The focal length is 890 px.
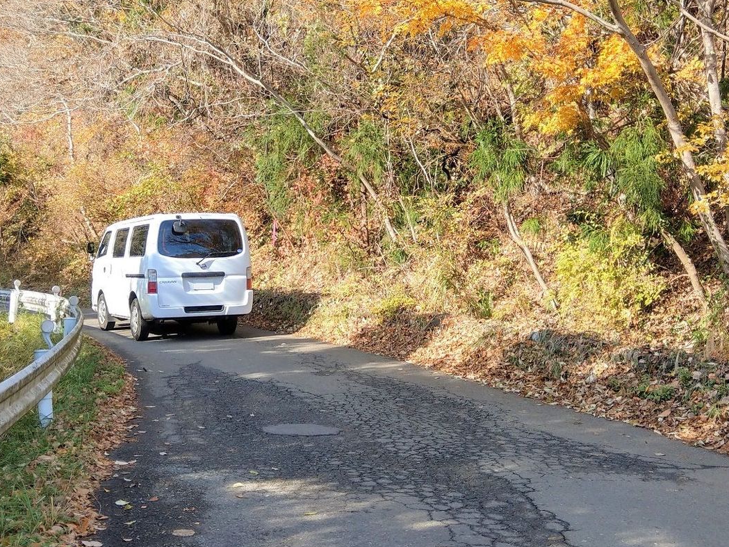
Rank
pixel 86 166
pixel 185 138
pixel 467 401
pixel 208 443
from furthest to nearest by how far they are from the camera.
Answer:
pixel 86 166 > pixel 185 138 > pixel 467 401 > pixel 208 443

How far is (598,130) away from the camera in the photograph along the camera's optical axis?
12361 millimetres

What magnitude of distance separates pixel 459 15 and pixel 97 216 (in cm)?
2002

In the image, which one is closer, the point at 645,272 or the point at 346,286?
the point at 645,272

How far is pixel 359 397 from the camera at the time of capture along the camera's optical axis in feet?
32.7

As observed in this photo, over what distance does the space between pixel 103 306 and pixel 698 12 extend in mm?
12469

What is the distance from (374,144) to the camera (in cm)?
1667

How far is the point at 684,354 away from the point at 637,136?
124 inches

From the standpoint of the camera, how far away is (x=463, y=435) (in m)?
8.10

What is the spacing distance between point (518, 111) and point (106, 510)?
32.0 feet

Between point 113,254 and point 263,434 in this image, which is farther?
point 113,254

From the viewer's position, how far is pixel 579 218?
13711 millimetres

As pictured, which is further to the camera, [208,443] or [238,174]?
[238,174]

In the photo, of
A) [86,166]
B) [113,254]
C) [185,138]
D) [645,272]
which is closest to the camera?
[645,272]

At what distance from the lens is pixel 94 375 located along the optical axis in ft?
36.2

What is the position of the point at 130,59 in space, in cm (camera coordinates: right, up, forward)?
(-518, 474, 1920)

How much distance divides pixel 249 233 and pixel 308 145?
6094 mm

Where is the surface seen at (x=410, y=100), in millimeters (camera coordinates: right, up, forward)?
(785, 2996, 15310)

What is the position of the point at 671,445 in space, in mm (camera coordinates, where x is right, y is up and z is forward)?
(2599, -1451, 7911)

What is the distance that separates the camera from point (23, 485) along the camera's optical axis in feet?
19.4

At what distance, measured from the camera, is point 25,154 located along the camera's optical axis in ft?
99.3

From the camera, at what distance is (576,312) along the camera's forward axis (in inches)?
511

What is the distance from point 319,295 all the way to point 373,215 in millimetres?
2031
